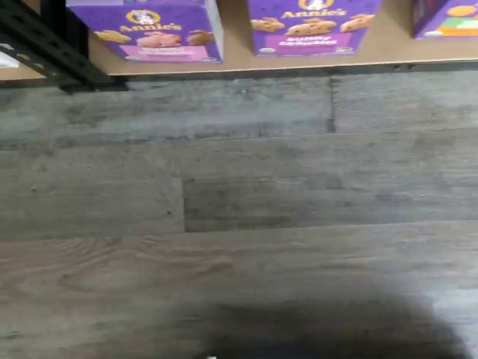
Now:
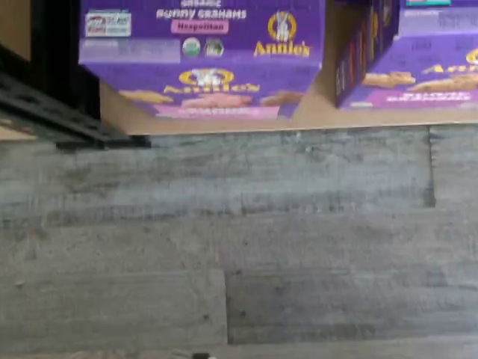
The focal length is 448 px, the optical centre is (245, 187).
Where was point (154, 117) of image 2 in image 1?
[125, 60]
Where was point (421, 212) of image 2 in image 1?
[325, 135]
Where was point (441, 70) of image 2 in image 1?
[293, 15]
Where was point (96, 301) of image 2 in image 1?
[89, 201]
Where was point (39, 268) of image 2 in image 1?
[48, 178]
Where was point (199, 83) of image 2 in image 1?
[141, 22]
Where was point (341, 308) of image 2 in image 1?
[266, 205]
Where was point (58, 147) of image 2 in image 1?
[62, 89]
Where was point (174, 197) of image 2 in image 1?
[146, 127]
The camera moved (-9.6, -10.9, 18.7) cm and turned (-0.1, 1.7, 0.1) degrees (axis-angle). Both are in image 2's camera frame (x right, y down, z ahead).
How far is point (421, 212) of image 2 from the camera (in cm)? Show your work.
In image 1: (325, 135)
Lens distortion: small
Without the rotation = (325, 135) rotated by (0.1, -1.7, -0.1) degrees = (311, 134)
Shift in x = 311 - 421 = -110 px
Pixels from centre = 311 - 245 = 66 px
Depth = (focal length * move right - pixels from centre * move ahead) / shift = (448 * (-9.6) - 66 * 18.7) / (-110) = (-4300.8 - 1234.2) / (-110) = -5535 / (-110) = 50.3 cm
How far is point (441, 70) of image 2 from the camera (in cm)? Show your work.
In image 1: (293, 15)
Lens distortion: small
Without the rotation = (293, 15) rotated by (0.1, -1.7, -0.1) degrees = (279, 15)
Shift in x = 279 - 441 = -162 px
Pixels from centre = 279 - 245 = 34 px
Depth = (focal length * move right - pixels from centre * move ahead) / shift = (448 * (-9.6) - 34 * 18.7) / (-162) = (-4300.8 - 635.8) / (-162) = -4936.6 / (-162) = 30.5 cm
